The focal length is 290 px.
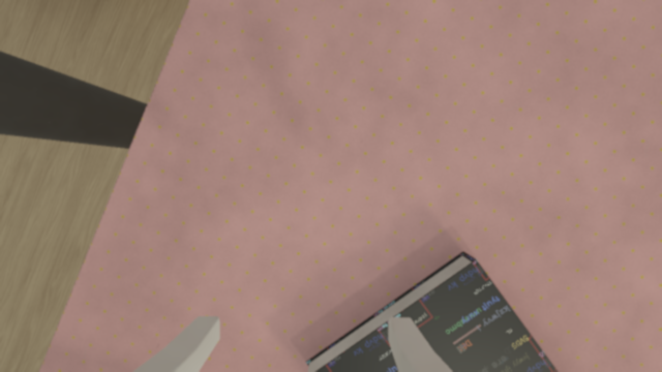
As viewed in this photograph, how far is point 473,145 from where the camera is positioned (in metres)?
0.186

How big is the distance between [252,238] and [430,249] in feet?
0.384

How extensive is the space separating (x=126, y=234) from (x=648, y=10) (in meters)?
0.361

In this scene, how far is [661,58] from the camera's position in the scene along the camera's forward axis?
0.180 m

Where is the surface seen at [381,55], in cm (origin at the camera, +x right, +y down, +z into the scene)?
(3.2, -8.3, 18.5)

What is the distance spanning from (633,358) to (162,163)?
0.333 m

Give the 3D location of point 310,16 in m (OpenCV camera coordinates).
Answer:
(-0.013, -0.108, 0.184)

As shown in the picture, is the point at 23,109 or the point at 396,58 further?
the point at 23,109

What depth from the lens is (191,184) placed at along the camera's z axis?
19.1 centimetres

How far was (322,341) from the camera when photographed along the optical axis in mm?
194

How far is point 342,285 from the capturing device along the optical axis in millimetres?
192

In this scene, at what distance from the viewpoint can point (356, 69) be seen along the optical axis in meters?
0.185

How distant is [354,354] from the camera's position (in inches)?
6.88

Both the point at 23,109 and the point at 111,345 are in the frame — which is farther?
the point at 23,109

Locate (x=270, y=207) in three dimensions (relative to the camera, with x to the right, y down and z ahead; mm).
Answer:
(-40, 14, 191)

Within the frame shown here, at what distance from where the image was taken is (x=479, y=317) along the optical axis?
0.172 meters

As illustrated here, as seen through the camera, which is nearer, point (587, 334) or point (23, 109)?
point (587, 334)

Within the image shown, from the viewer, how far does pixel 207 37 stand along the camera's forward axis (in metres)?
0.187

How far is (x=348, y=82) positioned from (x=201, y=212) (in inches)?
5.05

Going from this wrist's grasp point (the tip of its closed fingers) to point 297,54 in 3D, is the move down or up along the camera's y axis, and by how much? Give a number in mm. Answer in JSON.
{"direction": "up", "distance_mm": 138}

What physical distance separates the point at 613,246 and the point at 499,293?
0.088 m

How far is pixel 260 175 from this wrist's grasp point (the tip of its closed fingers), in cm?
10.7

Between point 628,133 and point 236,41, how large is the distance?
25.5cm

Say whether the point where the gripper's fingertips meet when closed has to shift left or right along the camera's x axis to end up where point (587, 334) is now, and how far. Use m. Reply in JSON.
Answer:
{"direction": "right", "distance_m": 0.177}

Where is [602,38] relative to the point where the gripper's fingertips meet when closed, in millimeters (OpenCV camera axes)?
(179, -146, 71)
